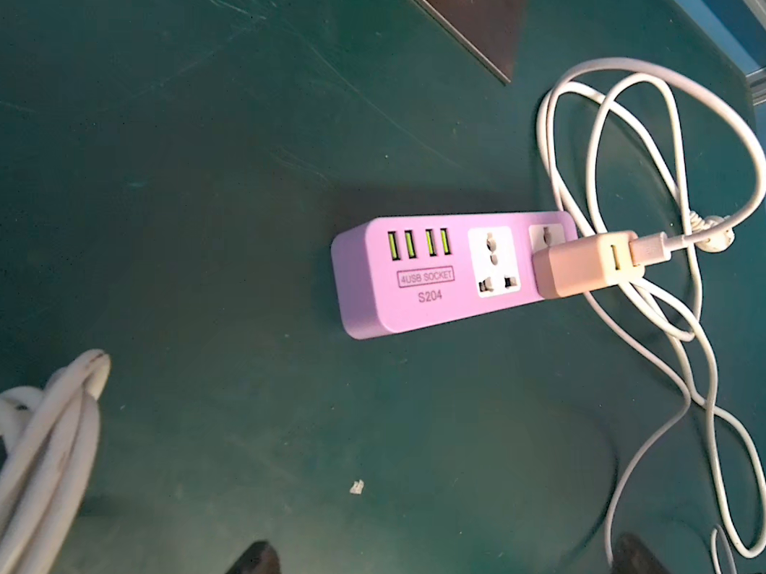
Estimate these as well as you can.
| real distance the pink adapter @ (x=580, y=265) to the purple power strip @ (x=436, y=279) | 7.6 centimetres |
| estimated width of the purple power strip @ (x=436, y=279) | 4.7 centimetres |
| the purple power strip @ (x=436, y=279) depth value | 22.7 centimetres |
